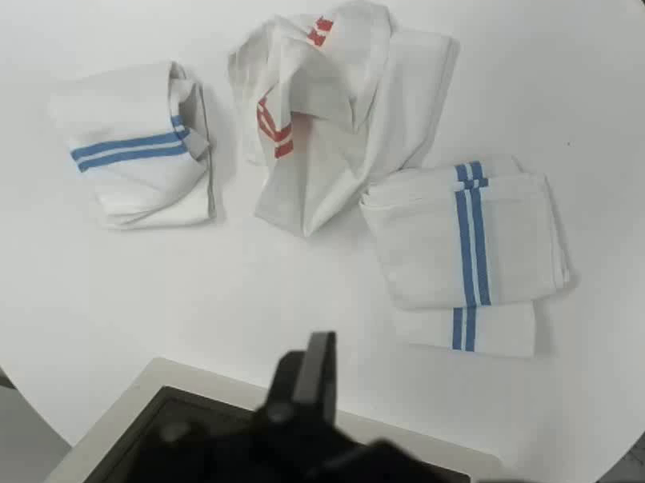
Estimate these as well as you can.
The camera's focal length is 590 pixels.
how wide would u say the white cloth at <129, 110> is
145 mm

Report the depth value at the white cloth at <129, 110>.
Roughly 575 mm.

